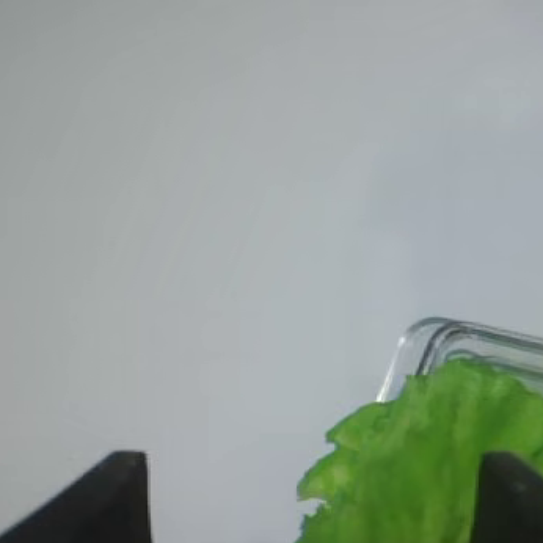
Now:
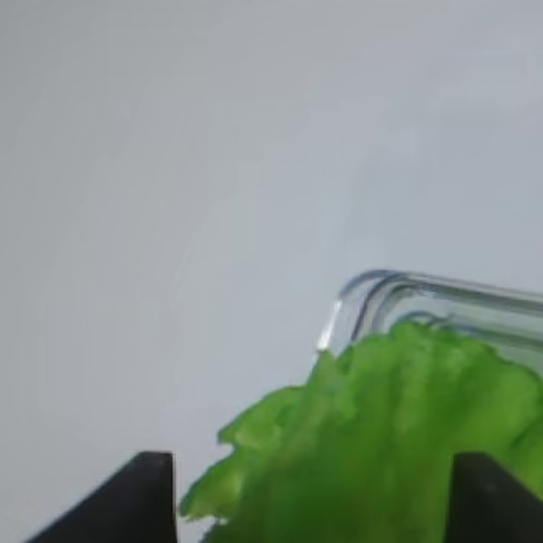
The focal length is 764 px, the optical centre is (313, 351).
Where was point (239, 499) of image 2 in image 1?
[343, 484]
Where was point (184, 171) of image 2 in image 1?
[231, 218]
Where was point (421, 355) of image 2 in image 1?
[473, 383]
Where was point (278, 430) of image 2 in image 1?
[373, 434]
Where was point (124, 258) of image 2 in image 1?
[174, 290]
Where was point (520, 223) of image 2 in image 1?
[529, 282]
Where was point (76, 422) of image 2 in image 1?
[127, 433]
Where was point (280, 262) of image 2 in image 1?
[320, 302]
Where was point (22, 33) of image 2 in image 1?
[73, 81]
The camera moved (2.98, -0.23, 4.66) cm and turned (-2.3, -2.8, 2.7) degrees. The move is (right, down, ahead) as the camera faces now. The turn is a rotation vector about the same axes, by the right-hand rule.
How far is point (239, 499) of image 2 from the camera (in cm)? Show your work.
In image 1: (343, 484)
Lens distortion: small
Corrected for the turn = (343, 484) rotated by (2.3, 2.8, -2.7) degrees = (386, 451)
Disparity in x = 386 - 239 = 147 px
Pixels from centre = 386 - 313 = 73 px
Depth = (focal length * move right - pixels from centre * move ahead) / disparity = (764 * 2.98 - 73 * 4.66) / 147 = (2276.72 - 340.18) / 147 = 1936.54 / 147 = 13.2 cm
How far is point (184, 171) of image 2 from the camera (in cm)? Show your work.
In image 1: (231, 218)
Lens distortion: small
Corrected for the turn = (231, 218) rotated by (2.3, 2.8, -2.7) degrees = (261, 190)
Disparity in x = 261 - 184 = 77 px
Pixels from centre = 261 - 313 = -52 px
Depth = (focal length * move right - pixels from centre * move ahead) / disparity = (764 * 2.98 - (-52) * 4.66) / 77 = (2276.72 - (-242.32)) / 77 = 2519.04 / 77 = 32.7 cm
